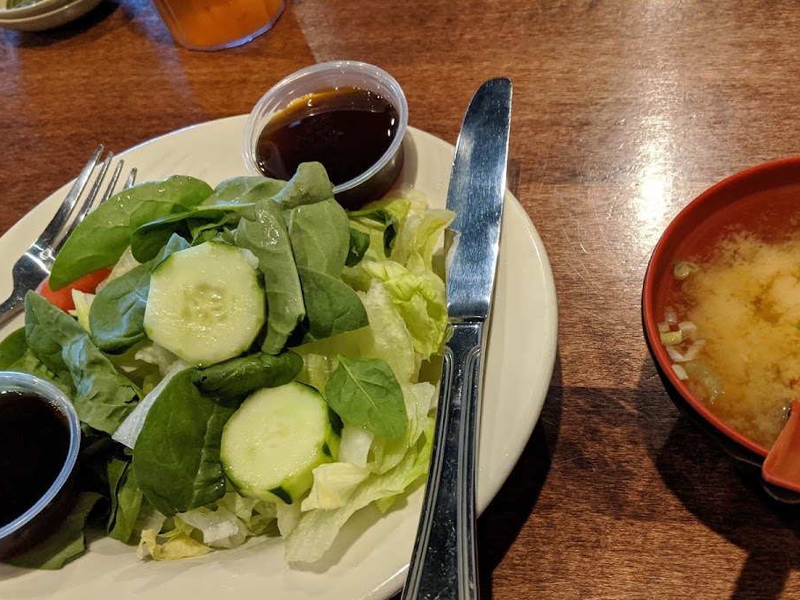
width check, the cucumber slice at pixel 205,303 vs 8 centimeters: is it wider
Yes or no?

no

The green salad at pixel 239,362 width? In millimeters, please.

Close to 150 millimeters.

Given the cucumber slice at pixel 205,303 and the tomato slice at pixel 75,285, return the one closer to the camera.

I'd say the cucumber slice.

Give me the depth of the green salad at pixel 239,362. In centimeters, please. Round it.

Close to 31 centimeters.

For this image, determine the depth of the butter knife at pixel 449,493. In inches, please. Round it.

Depth: 11 inches.

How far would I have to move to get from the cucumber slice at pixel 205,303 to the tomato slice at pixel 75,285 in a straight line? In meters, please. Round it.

It comes to 0.10 meters.

